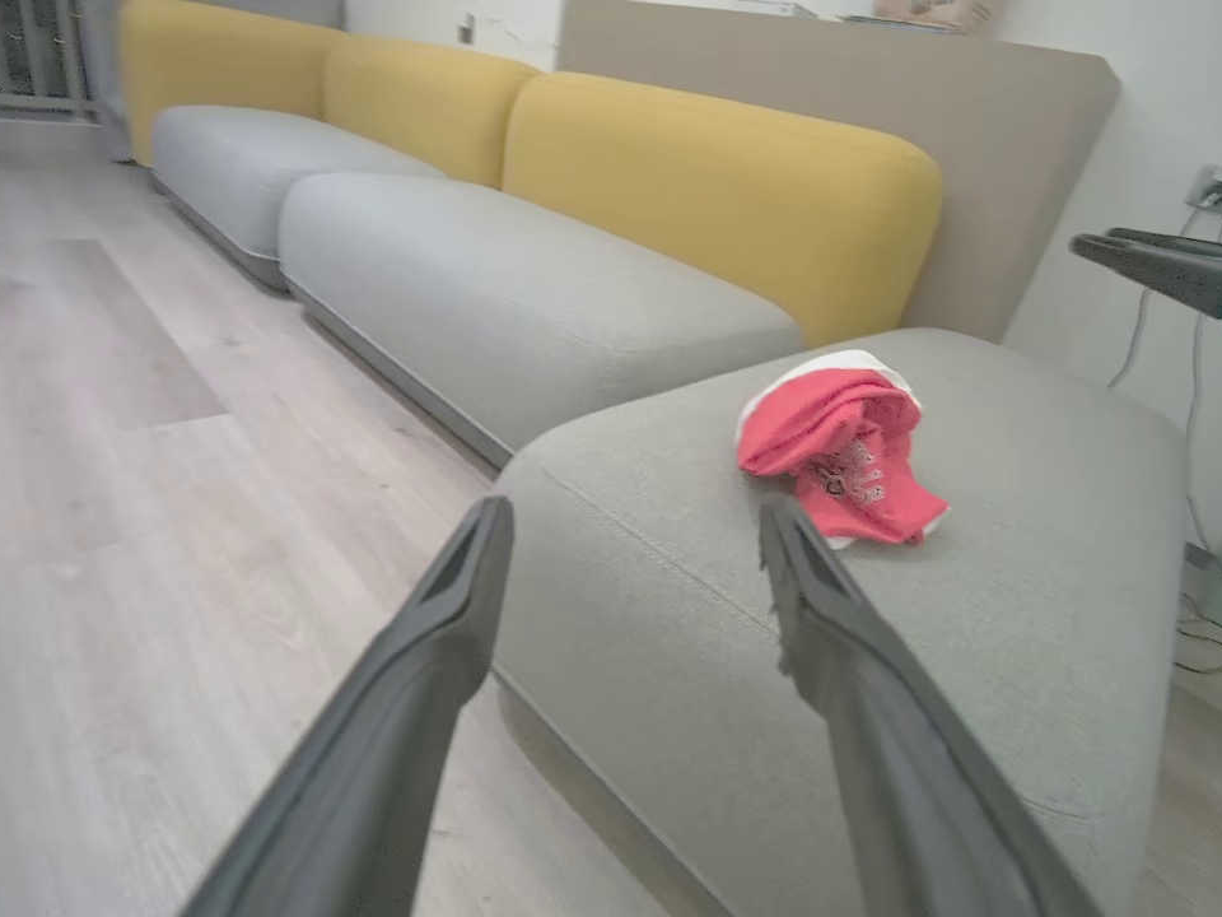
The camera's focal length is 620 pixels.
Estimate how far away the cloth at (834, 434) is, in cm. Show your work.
Real span ≈ 16.8 cm
Opposite edges: (774, 382), (937, 522)
Apparent span = √((937 − 774)² + (522 − 382)²) = 215 px
Depth = focal length × real span / apparent span = 620 × 16.8 / 215 = 48.4 cm
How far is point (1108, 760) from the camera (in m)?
0.369
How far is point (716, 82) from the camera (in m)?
1.644
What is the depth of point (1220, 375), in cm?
122.3
